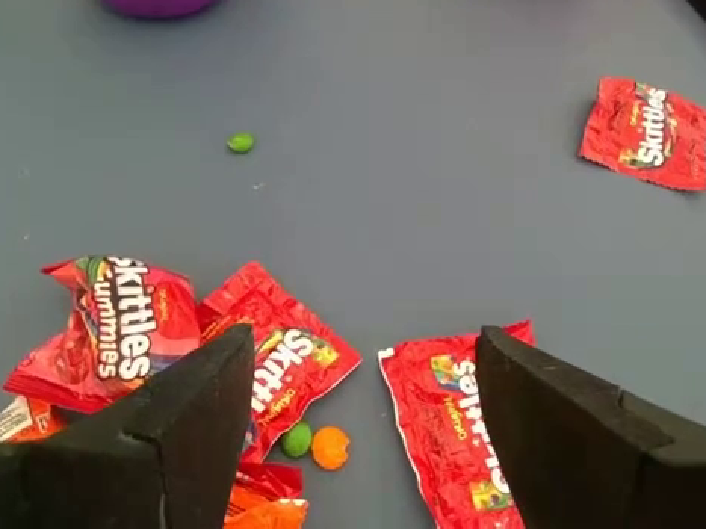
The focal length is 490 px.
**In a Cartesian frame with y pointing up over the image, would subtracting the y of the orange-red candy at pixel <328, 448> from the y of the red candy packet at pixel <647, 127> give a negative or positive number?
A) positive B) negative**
A

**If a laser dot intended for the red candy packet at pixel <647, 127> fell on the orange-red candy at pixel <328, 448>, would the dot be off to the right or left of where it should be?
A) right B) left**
B

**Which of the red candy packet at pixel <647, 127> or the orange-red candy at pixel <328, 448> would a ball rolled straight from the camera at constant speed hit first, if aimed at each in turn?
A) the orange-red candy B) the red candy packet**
A

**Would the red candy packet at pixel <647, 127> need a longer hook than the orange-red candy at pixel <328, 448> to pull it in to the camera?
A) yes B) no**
A

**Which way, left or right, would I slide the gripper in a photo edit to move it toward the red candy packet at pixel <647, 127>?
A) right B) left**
A

